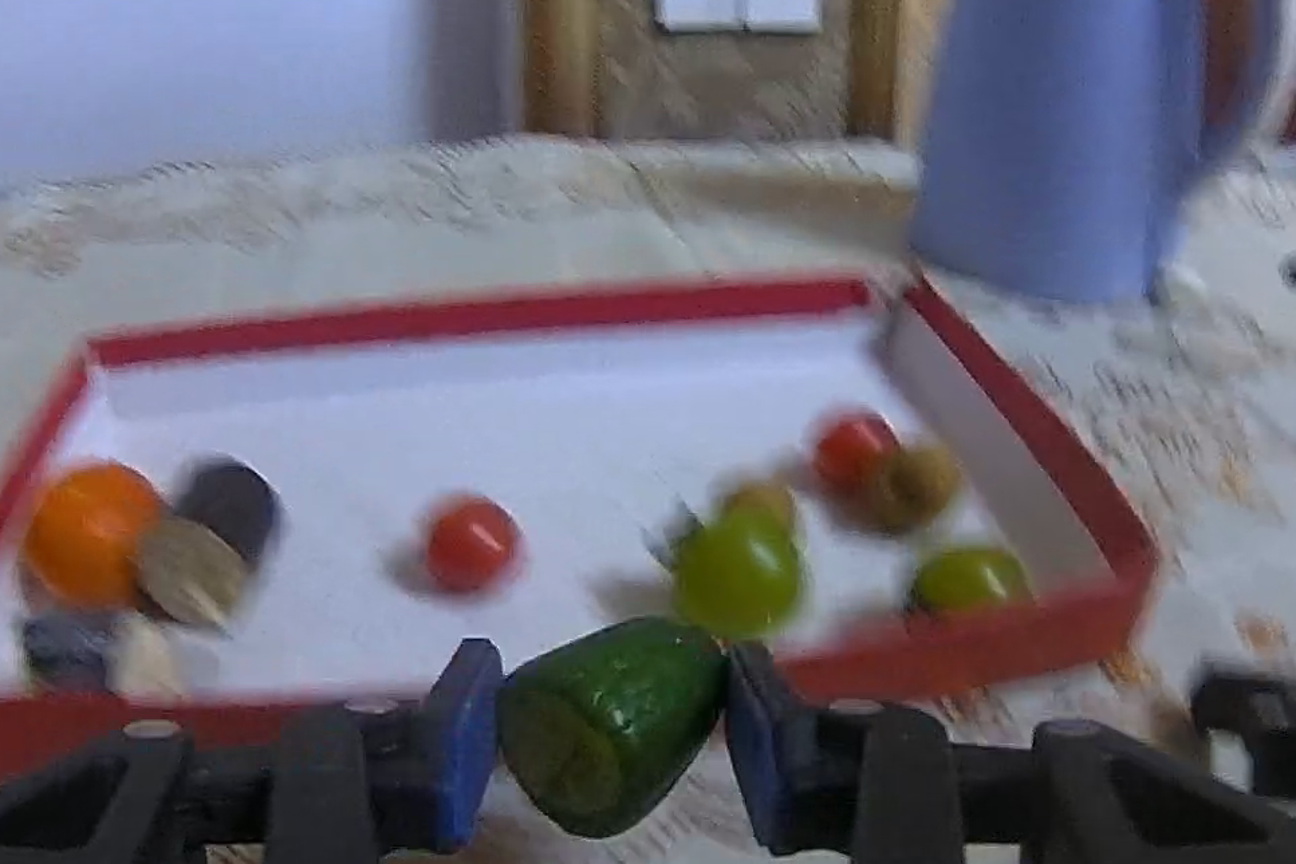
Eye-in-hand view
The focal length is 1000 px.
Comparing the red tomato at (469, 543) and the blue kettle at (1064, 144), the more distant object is the blue kettle.
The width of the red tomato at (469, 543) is 25mm.
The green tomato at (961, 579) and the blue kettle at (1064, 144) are 288mm apart.
